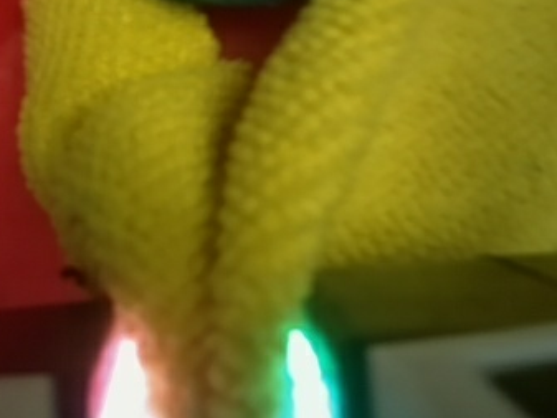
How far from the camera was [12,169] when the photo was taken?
0.088 meters

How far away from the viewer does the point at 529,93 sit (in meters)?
0.082

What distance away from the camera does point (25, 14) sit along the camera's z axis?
0.080m

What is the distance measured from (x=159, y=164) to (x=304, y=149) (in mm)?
18

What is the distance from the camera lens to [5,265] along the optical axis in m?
0.089

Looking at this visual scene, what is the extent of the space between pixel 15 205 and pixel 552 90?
0.087m

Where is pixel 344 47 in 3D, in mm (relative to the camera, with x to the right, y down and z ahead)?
(9, -21, 69)

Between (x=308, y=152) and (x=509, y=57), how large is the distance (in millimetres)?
38

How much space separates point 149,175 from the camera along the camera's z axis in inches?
2.67

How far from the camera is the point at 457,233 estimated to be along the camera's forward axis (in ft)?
0.267

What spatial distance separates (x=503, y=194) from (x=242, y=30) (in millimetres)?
46

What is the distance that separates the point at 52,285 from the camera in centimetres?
9.0

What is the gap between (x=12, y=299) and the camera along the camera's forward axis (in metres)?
0.089

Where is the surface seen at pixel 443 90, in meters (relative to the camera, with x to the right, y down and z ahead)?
(0.024, -0.017, 0.081)

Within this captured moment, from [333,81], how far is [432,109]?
2.0 centimetres

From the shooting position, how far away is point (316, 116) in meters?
0.068

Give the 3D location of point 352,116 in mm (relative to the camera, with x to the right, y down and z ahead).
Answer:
(10, -12, 70)
